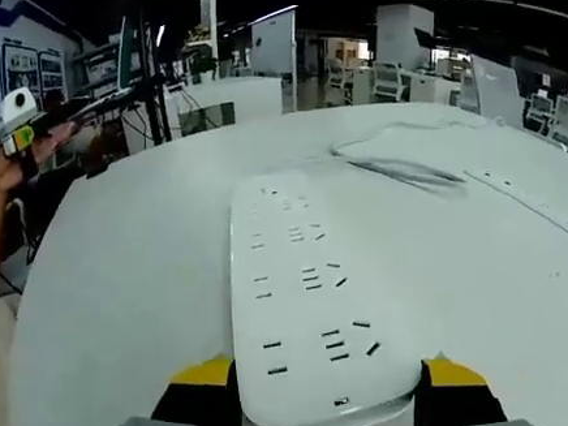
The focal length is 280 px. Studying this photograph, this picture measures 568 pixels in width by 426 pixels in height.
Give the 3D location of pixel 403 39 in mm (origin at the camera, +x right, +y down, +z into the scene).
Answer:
(2432, -3975, 4834)

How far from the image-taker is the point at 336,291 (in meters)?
0.12

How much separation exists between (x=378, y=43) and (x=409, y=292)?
701.0cm

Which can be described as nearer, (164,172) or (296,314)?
(296,314)

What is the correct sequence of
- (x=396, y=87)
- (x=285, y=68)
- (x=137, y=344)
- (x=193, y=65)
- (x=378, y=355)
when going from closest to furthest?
(x=378, y=355) < (x=137, y=344) < (x=285, y=68) < (x=193, y=65) < (x=396, y=87)

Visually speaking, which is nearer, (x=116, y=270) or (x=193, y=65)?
(x=116, y=270)

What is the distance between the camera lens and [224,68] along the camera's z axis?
3284 mm

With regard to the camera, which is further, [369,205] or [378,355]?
[369,205]

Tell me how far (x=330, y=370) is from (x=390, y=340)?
0.03m

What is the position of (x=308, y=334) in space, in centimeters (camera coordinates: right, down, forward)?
(0.9, 4.8, 10.1)

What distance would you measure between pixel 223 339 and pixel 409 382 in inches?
4.41

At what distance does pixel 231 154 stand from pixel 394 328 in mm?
381

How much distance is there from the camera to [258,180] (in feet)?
0.87

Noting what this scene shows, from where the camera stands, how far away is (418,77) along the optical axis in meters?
2.83

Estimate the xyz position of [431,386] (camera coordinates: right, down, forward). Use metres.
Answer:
(0.046, 0.055, 0.065)

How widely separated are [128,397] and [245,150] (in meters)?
0.38

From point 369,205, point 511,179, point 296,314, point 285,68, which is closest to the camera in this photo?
point 296,314

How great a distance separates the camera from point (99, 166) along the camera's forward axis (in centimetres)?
48.5

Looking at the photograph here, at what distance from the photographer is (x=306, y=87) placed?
4.96 metres

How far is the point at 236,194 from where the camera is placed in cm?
25.4

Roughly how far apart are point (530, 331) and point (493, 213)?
0.16 meters

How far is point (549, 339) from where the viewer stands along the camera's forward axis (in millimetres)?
103

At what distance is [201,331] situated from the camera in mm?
156
